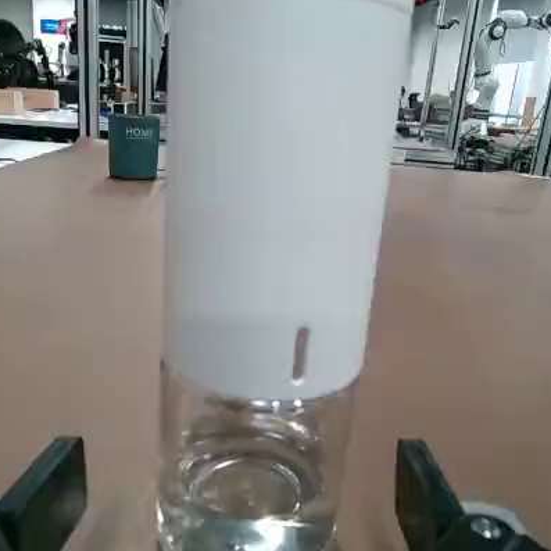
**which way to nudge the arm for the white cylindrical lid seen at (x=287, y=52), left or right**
right

